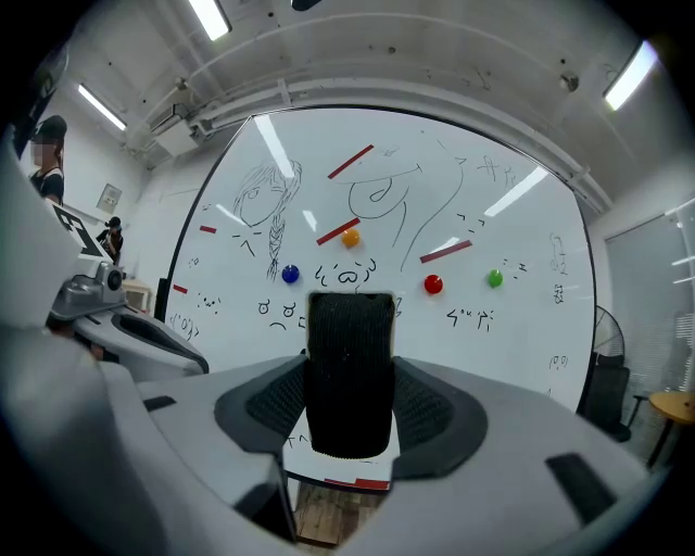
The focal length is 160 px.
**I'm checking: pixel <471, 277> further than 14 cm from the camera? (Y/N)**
Y.

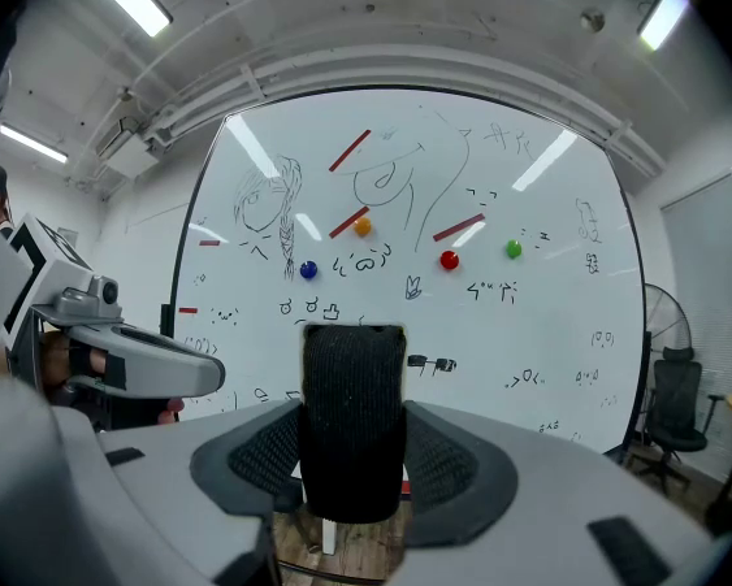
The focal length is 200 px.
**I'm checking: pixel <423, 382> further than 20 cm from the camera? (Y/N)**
Y.

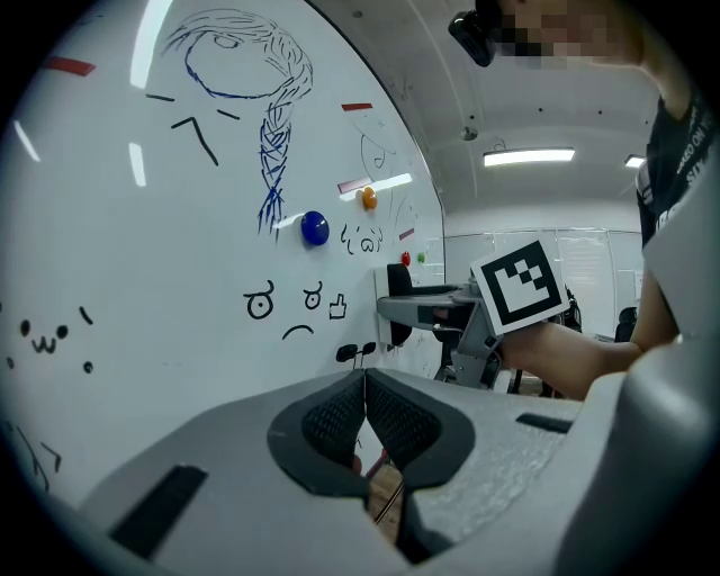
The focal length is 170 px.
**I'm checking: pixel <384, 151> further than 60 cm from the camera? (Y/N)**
N.

